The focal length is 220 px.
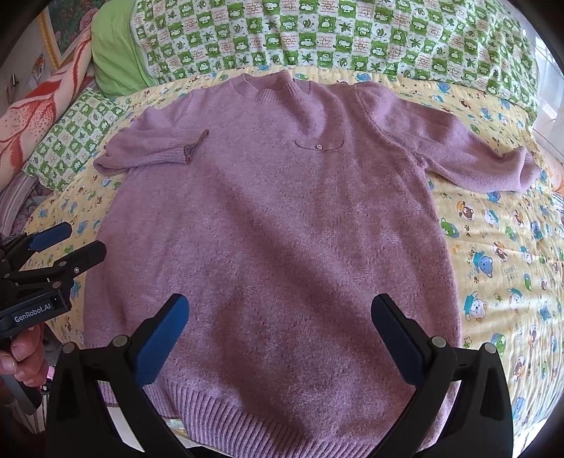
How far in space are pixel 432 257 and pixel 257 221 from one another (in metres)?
0.178

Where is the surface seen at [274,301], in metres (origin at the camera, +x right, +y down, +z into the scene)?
(-0.005, 0.057, 0.174)

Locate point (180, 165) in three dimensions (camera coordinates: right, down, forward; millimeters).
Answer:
(-152, -101, 295)

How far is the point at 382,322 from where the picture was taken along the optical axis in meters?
0.091

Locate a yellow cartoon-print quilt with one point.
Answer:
(501,247)

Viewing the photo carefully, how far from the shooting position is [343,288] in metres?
0.169

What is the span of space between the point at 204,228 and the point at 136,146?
0.260 m

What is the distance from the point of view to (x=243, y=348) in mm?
158

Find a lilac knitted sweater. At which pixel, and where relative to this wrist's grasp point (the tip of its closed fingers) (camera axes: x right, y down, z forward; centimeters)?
(275, 229), offset (-0.6, -3.9, 9.0)

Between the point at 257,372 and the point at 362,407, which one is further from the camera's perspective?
the point at 257,372

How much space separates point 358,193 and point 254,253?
126 millimetres

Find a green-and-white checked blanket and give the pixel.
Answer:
(335, 35)

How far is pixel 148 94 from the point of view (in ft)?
1.476

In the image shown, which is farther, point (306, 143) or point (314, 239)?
point (306, 143)

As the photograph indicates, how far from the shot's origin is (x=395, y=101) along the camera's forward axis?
0.268m

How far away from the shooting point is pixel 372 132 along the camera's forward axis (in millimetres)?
252

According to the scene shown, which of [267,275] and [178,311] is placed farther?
[267,275]

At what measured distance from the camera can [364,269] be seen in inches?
6.85

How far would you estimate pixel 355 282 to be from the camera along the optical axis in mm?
169

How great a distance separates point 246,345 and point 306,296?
6.4 centimetres
